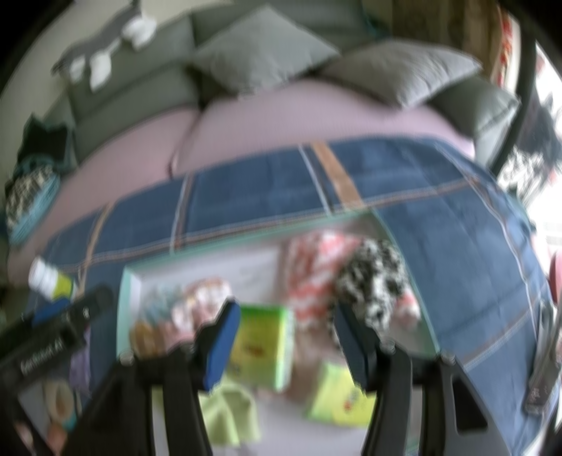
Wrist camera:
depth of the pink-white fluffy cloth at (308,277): 7.0 inches
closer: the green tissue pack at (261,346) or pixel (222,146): the green tissue pack at (261,346)
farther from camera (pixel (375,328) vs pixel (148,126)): pixel (148,126)
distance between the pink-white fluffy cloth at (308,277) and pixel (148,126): 32.8 inches
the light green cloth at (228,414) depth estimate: 5.4 inches
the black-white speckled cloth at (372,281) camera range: 5.6 inches
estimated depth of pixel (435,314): 6.4 inches
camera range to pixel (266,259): 8.8 inches
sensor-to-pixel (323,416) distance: 4.6 inches
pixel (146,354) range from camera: 6.2 inches
